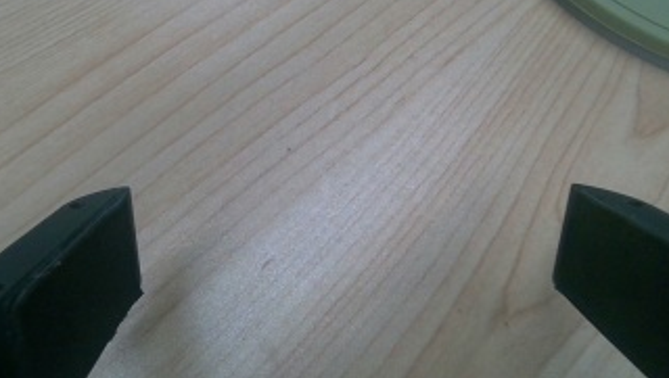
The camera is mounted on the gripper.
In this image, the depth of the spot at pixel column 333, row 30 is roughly 147 mm.
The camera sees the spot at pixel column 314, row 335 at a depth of 106 mm.
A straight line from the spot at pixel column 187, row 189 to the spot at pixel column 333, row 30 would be 71 mm long.
